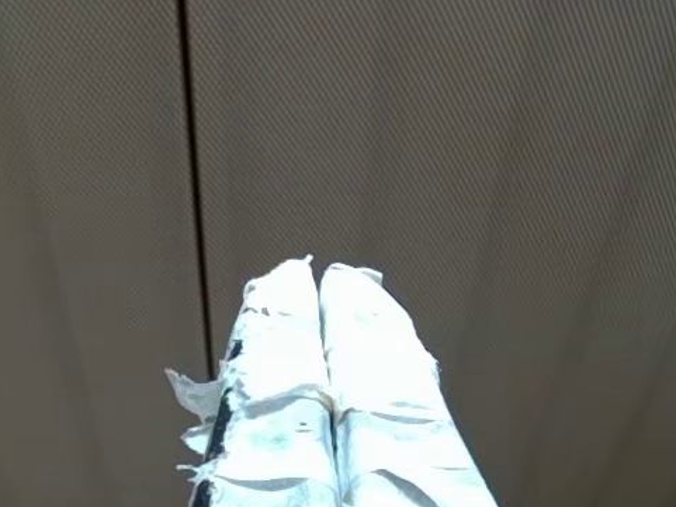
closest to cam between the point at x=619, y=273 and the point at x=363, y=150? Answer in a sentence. Comparing the point at x=619, y=273 and the point at x=363, y=150, the smaller distance from the camera belongs to the point at x=363, y=150.
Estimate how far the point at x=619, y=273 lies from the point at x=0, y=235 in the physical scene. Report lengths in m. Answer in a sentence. The straight-line distance between the point at x=0, y=235 and the point at x=619, y=273 is 0.229 metres.
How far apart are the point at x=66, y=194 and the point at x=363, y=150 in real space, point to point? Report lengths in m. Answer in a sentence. Going straight from the point at x=66, y=194 to the point at x=363, y=150 covers 0.095 metres.
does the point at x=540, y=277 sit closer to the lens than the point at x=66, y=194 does No
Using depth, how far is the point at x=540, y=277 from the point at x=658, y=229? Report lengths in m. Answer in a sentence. The distance separating the point at x=540, y=277 and the point at x=658, y=229 is roughly 0.045 metres.
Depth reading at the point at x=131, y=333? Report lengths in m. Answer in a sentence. The depth of the point at x=131, y=333 is 0.337 metres.
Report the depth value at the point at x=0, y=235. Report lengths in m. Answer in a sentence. The point at x=0, y=235 appears at a camera distance of 0.294 metres.
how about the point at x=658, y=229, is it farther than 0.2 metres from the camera Yes
